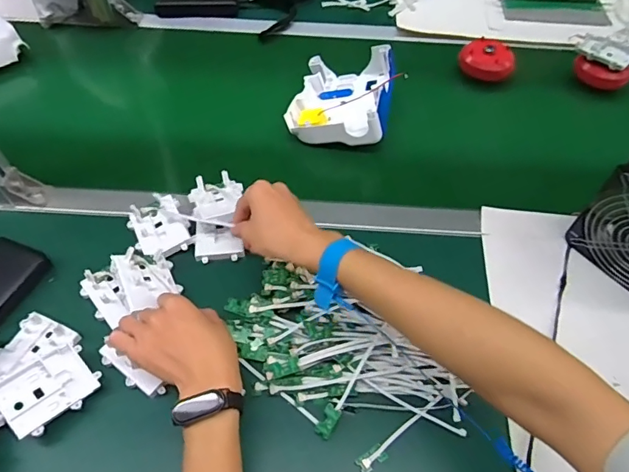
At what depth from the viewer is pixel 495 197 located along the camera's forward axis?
34.13 inches

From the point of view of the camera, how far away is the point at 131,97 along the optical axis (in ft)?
3.53

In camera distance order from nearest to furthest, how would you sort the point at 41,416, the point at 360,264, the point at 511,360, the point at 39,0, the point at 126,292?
1. the point at 511,360
2. the point at 360,264
3. the point at 41,416
4. the point at 126,292
5. the point at 39,0

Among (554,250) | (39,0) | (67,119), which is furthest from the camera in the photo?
(67,119)

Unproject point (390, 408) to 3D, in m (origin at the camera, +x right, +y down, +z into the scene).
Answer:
(0.079, 0.179, 0.478)

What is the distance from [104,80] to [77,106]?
8.2 centimetres

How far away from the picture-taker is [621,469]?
284 mm

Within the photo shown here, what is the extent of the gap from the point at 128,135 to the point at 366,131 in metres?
0.69

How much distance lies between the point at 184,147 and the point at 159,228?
0.62 metres

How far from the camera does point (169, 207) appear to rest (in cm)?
61.1

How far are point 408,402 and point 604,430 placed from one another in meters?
0.20

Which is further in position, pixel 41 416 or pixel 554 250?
pixel 554 250

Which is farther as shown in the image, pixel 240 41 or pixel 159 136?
pixel 159 136

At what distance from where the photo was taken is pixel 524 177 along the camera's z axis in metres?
0.81

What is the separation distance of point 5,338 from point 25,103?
0.64 metres

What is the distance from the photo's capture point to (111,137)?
1.12 m

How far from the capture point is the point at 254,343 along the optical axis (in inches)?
20.53

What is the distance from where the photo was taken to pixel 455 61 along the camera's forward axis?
830 mm

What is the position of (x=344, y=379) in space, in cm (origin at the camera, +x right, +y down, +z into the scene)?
(3.3, 15.1, 48.8)

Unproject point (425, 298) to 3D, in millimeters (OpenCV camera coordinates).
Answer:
(92, 51, 381)

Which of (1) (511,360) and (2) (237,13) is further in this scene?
(2) (237,13)

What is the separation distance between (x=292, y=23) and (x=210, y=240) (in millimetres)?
512

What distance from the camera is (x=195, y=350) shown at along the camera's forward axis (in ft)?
1.45
